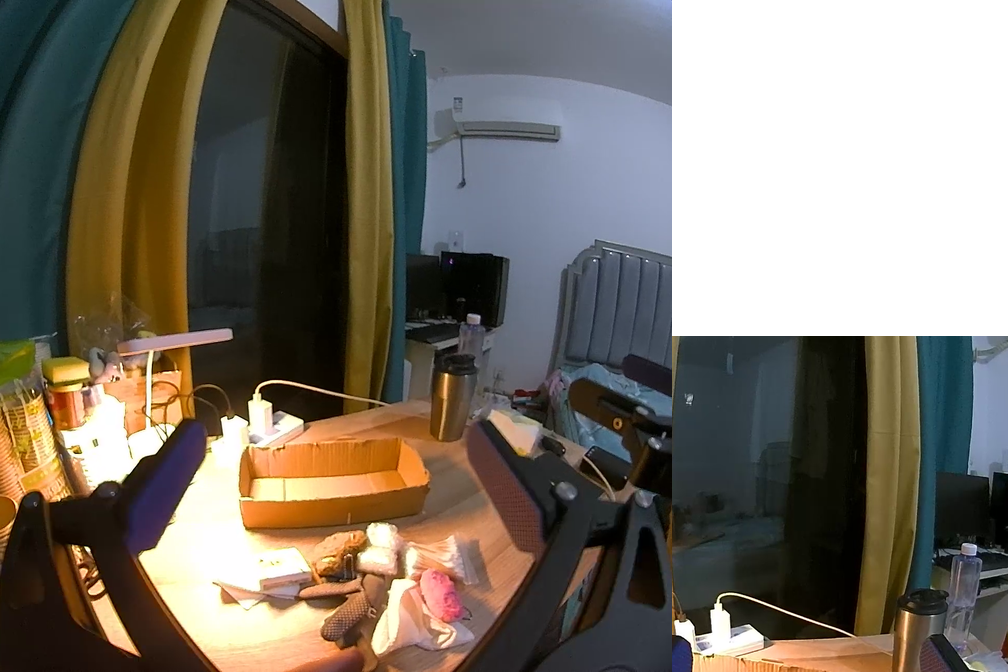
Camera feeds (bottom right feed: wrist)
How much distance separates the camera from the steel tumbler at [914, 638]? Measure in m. 0.485
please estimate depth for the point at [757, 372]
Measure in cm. 109.0
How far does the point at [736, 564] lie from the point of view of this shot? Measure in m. 1.042
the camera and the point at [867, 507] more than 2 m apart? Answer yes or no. no
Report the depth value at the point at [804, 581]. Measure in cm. 120.9
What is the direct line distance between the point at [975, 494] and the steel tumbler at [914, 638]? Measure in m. 1.365
